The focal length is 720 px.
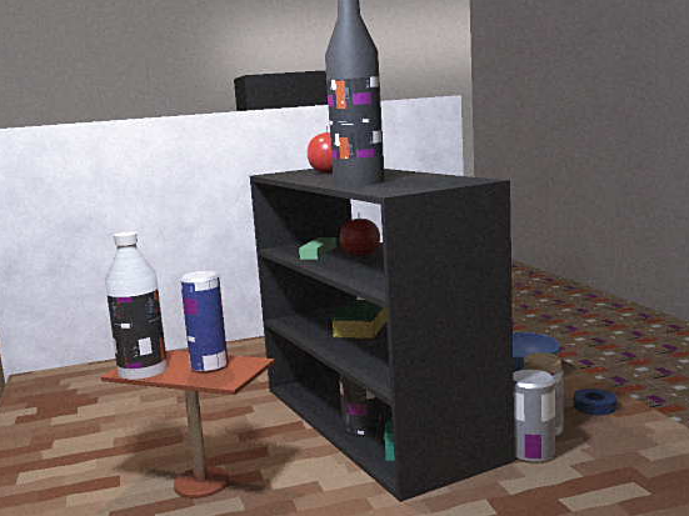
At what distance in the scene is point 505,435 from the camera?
3.451 ft

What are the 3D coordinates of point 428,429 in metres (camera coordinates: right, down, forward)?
(0.113, 0.232, 0.983)

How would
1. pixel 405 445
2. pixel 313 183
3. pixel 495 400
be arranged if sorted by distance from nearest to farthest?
1. pixel 405 445
2. pixel 495 400
3. pixel 313 183

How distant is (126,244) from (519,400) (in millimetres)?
595

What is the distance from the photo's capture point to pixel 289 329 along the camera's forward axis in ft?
4.222

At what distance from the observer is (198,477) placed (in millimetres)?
1046

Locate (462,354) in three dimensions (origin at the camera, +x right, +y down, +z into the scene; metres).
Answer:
(0.160, 0.131, 0.989)

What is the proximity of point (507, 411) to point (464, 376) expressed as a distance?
0.102 meters

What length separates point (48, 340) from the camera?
1.576m

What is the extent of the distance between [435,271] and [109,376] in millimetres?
474

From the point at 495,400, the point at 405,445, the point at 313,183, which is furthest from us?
the point at 313,183

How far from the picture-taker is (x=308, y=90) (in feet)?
8.280

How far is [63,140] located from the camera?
150.9cm

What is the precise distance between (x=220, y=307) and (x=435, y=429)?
337mm

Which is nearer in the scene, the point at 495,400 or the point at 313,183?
the point at 495,400

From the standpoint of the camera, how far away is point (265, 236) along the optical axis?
1.322m

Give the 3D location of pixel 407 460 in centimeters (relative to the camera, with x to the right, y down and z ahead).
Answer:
(8.4, 27.2, 97.4)

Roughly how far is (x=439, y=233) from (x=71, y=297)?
96.9 cm

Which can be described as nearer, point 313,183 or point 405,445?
point 405,445

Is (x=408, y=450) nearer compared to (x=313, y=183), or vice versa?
(x=408, y=450)

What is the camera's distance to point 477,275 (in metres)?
0.980

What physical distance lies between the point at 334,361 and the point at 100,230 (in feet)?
2.368

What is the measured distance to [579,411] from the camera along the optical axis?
1220 millimetres
